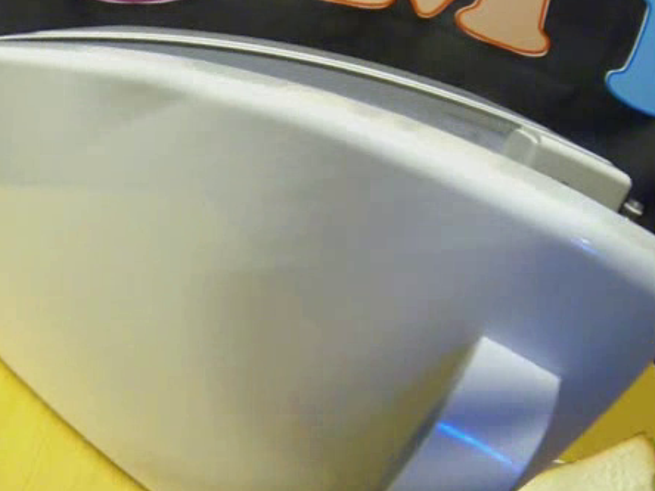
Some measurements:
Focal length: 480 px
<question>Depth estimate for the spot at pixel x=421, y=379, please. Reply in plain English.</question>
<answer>Along the camera's viewing axis, the spot at pixel x=421, y=379 is 10.2cm out.</answer>
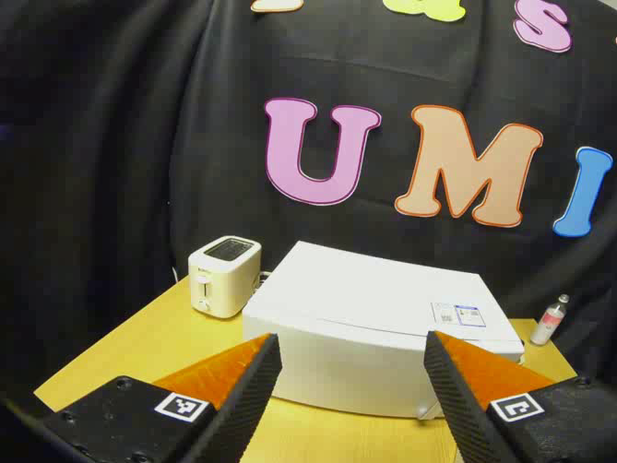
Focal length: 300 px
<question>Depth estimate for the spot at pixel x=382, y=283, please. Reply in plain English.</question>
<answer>Along the camera's viewing axis, the spot at pixel x=382, y=283 is 48.3cm out.</answer>
